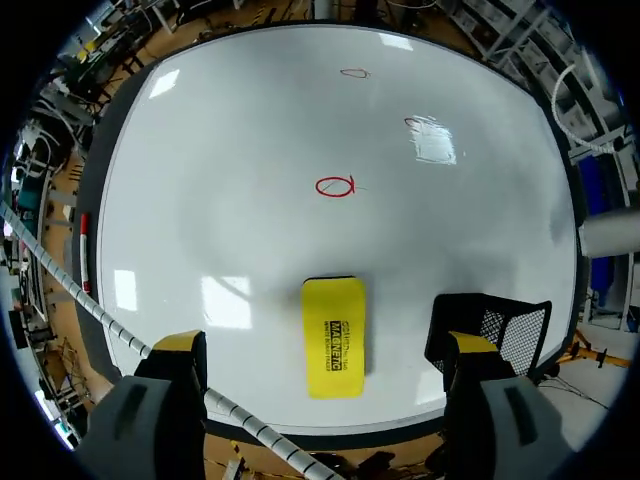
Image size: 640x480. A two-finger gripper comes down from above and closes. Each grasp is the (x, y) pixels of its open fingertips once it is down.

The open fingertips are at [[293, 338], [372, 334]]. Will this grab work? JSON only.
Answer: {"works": true}

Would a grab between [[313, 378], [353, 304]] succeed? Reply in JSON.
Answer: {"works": false, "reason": "too_narrow"}

